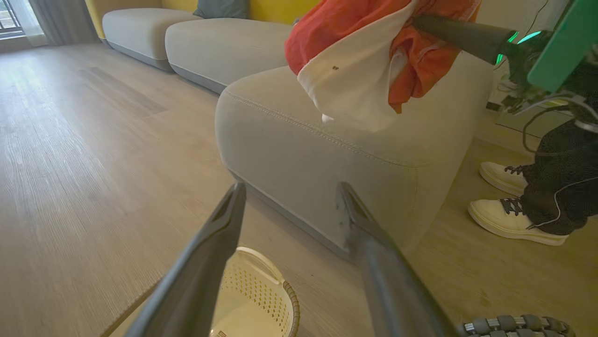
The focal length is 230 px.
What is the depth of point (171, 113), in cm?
116.0
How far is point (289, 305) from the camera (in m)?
0.378
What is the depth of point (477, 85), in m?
0.649
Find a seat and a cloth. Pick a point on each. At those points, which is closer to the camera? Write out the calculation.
Seat: pixel (136, 26), depth ≈ 153.9 cm
Cloth: pixel (366, 63), depth ≈ 19.9 cm
Compare the depths: 19.9 < 153.9
Closer to the camera: cloth
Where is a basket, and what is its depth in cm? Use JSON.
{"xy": [256, 311], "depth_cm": 46.5}
